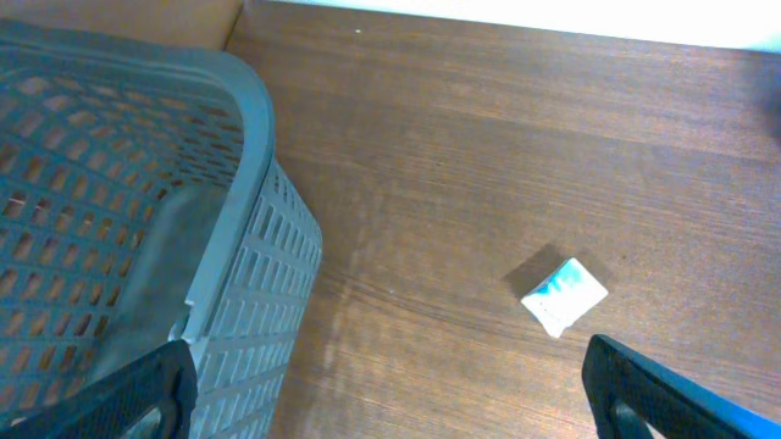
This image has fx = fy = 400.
### When the grey slatted basket at (122, 183) is moved to the packet, does it go right or left in the photo?
a. right
b. left
a.

### vertically in the picture, does the packet go down or up to reach the grey slatted basket at (122, 183)?
a. up
b. down
a.

### Do you think the packet is too wide for the gripper fingers if they open to 3 centimeters?
a. No
b. Yes
b.

